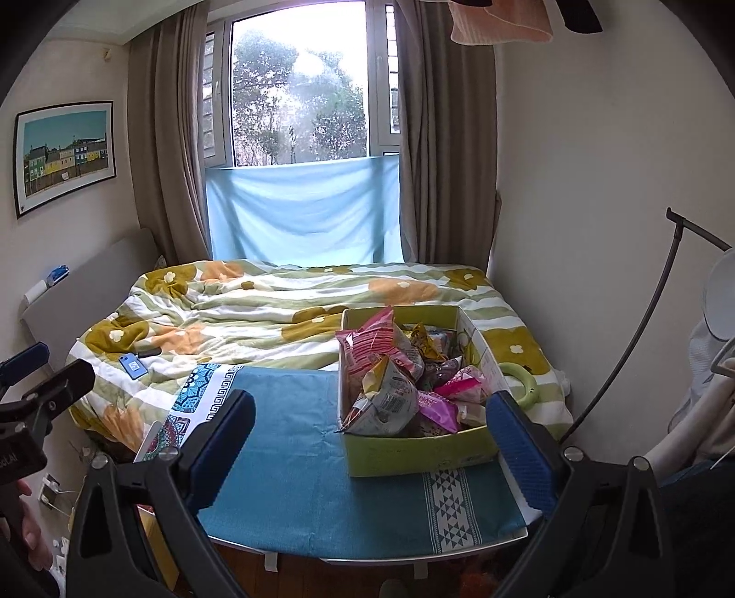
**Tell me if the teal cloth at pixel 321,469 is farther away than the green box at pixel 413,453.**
Yes.

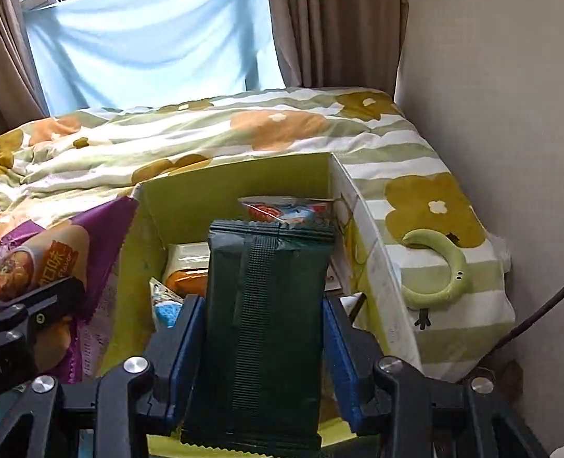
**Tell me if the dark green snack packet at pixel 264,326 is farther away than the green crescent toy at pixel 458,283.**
No.

